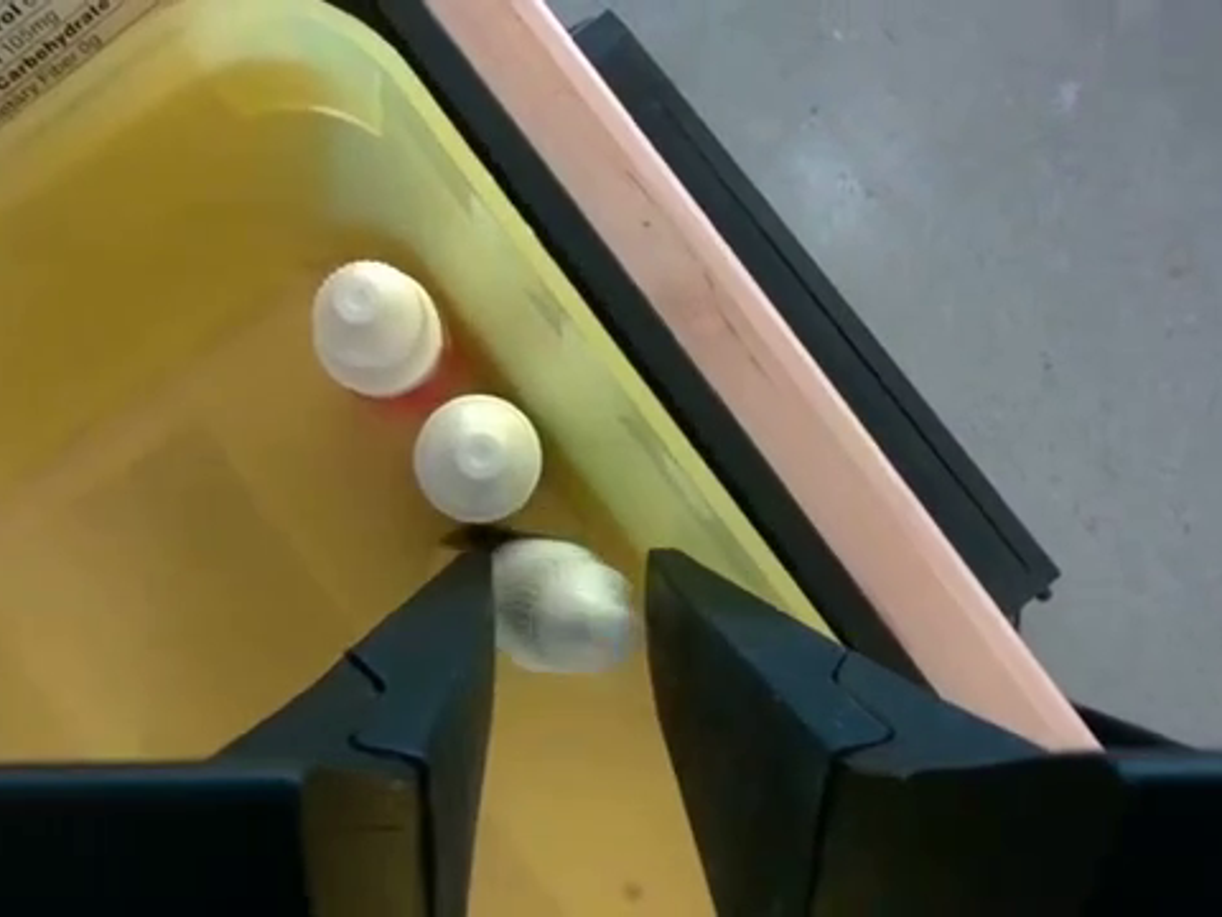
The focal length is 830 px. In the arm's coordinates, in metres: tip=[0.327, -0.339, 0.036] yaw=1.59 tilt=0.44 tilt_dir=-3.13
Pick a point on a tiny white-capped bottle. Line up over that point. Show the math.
Tiny white-capped bottle: at (479, 459)
Spot straight below the gripper: (586, 593)
Offset right in the image ≈ -0.014 m
Offset up in the image ≈ 0.017 m
Image right, in the arm's axes = (cos(yaw), sin(yaw)) = (cos(1.59), sin(1.59)) = (-0.019, 1.000)
Image up, in the arm's axes = (-sin(yaw), cos(yaw)) = (-1.000, -0.019)
Move = offset right × image right + offset up × image up = -0.014 × (-0.019, 1.000) + 0.017 × (-1.000, -0.019) = (-0.017, -0.014) m
Goal = tip + move = (0.327, -0.339) + (-0.017, -0.014) = (0.310, -0.353) m
Distance to move = √((-0.017)² + (-0.014)²) = 0.022 m
Already lined up (within 0.02 m)? 0.022 ≥ 0.02, so no
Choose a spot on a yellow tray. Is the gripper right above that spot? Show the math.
Yellow tray: at (67, 523)
Spot straight below the gripper: (586, 593)
Offset right in the image ≈ -0.087 m
Offset up in the image ≈ 0.009 m
Image right, in the arm's axes = (cos(yaw), sin(yaw)) = (cos(1.59), sin(1.59)) = (-0.019, 1.000)
Image up, in the arm's axes = (-sin(yaw), cos(yaw)) = (-1.000, -0.019)
Move = offset right × image right + offset up × image up = -0.087 × (-0.019, 1.000) + 0.009 × (-1.000, -0.019) = (-0.007, -0.087) m
Goal = tip + move = (0.327, -0.339) + (-0.007, -0.087) = (0.320, -0.426) m
Distance to move = √((-0.007)² + (-0.087)²) = 0.087 m
Lined up (within 0.02 m)? 0.087 ≥ 0.02, so no
